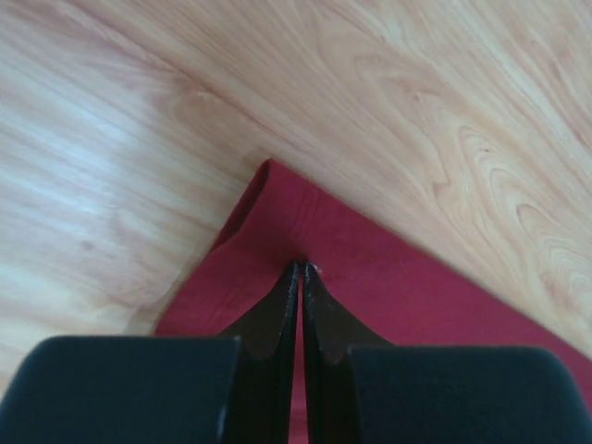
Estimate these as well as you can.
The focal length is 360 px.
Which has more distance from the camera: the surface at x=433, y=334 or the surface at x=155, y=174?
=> the surface at x=433, y=334
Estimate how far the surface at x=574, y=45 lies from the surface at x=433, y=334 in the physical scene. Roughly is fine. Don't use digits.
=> sixteen centimetres
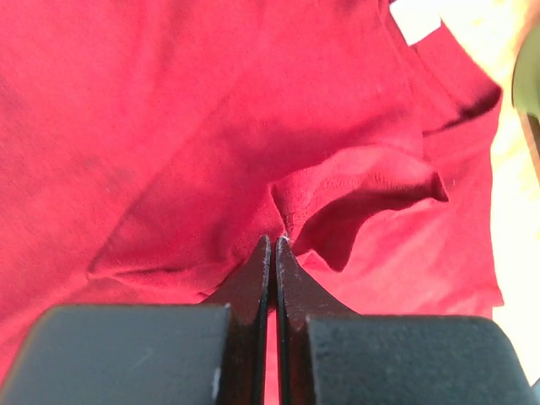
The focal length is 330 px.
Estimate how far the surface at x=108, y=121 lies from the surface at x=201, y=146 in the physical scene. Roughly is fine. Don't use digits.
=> five centimetres
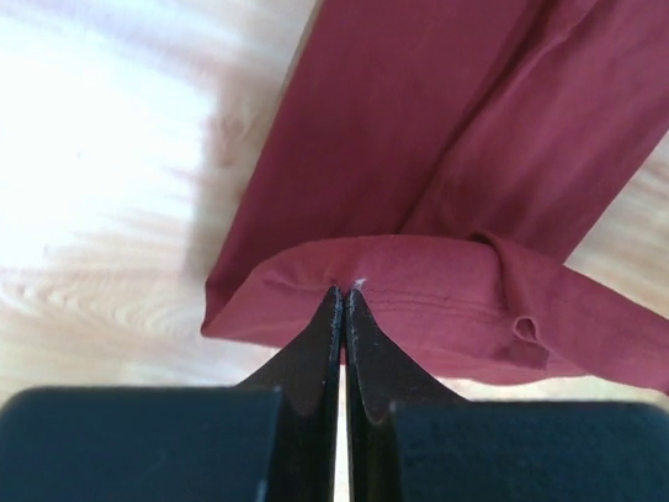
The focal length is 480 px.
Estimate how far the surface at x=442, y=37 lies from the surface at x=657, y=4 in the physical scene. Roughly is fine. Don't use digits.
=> eleven centimetres
